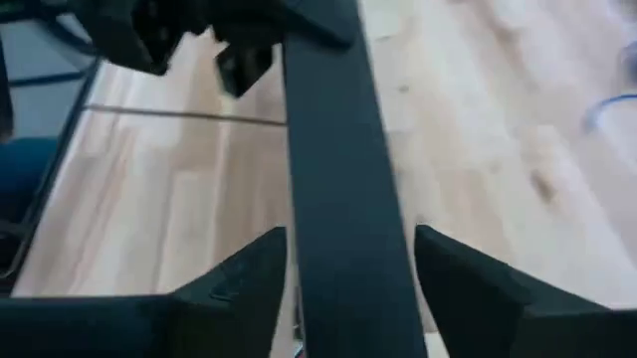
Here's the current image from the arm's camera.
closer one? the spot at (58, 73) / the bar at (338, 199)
bar at (338, 199)
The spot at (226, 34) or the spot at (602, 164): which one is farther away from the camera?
spot at (602, 164)
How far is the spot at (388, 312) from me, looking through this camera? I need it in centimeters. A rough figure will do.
12
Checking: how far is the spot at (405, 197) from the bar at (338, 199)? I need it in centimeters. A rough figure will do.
18
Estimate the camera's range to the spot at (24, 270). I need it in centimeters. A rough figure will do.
30
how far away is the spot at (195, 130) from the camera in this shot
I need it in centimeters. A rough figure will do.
37
